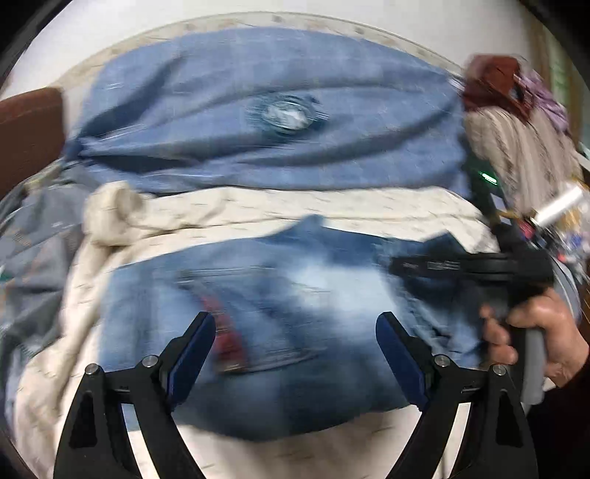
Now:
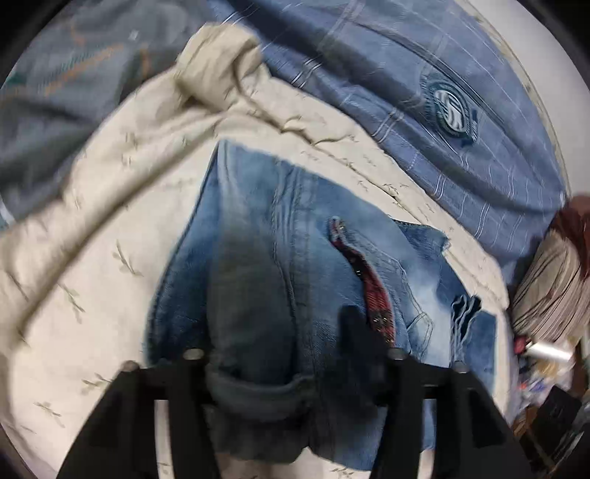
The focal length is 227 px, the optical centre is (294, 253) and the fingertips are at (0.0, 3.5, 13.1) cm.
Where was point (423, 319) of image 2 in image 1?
[303, 294]
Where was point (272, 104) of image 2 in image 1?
[158, 220]
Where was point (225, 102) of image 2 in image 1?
[131, 237]
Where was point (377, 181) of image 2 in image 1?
[257, 217]
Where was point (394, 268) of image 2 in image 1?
[246, 272]
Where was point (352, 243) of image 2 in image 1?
[188, 280]
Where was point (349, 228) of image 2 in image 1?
[193, 270]
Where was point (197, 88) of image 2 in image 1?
[106, 240]
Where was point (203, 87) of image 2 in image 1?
[108, 237]
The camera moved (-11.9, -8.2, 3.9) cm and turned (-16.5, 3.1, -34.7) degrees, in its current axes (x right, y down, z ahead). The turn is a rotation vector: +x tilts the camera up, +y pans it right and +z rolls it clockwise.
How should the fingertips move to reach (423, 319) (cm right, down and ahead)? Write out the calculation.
In image 1: (303, 294)
Lens distortion: too large to triangulate
Depth ≈ 17.5 cm
Right of the camera ≈ 11.7 cm
Down from the camera ≈ 6.0 cm
From the fingertips = (right, down, depth) − fingertips = (11.7, 6.0, 17.5) − (0.0, 3.5, 13.1) = (11.7, 2.5, 4.4) cm
If I closed now, would that point be between the fingertips? no
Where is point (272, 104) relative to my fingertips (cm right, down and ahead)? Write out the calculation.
In image 1: (158, 220)
Lens distortion: too large to triangulate
Depth ≈ 22.9 cm
Right of the camera ≈ -2.6 cm
Down from the camera ≈ -17.8 cm
From the fingertips = (right, down, depth) − fingertips = (-2.6, -17.8, 22.9) − (0.0, 3.5, 13.1) = (-2.6, -21.3, 9.8) cm
If I closed now, would that point be between the fingertips? no
